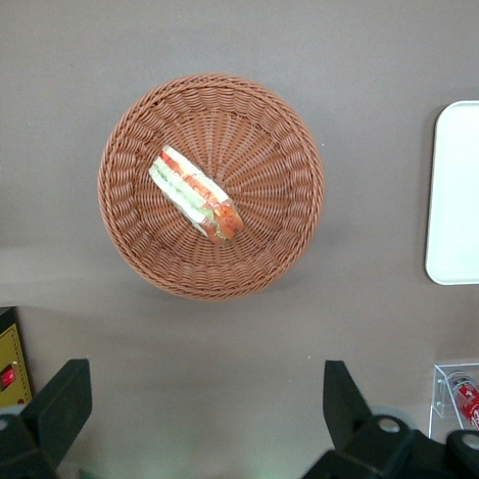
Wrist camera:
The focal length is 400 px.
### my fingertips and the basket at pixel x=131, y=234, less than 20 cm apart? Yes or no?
no

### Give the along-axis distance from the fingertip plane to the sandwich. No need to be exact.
31 cm

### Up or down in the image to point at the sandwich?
up

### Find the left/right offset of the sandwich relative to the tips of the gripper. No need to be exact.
4 cm to the left

